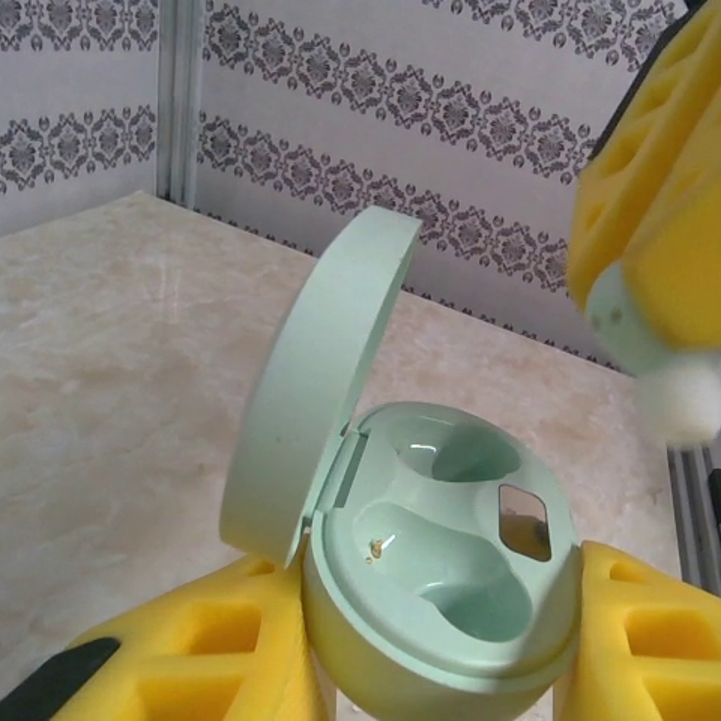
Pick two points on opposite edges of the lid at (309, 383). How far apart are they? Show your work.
True size ~ 5.0 cm
Opposite edges: (244, 550), (379, 208)
Size in pixels = sqrt((379 - 244)**2 + (550 - 208)**2) = 368 px
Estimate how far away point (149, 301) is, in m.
0.57
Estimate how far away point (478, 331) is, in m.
0.70
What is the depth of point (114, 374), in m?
0.47
